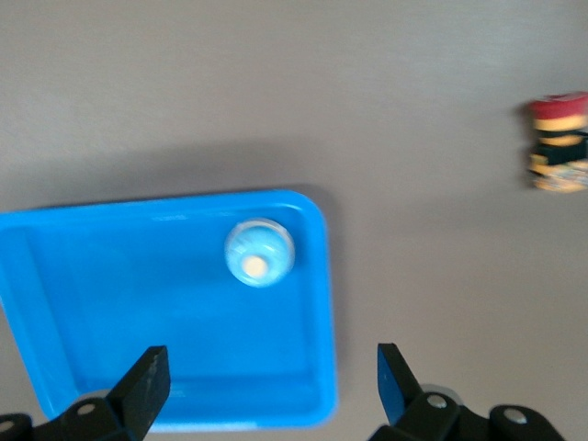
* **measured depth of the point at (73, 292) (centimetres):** 38
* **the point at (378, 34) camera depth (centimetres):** 29
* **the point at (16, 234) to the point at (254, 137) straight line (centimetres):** 26
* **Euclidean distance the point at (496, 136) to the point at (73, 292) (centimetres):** 45
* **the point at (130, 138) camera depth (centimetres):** 33
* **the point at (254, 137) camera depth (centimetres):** 32
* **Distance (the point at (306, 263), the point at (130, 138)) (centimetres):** 20
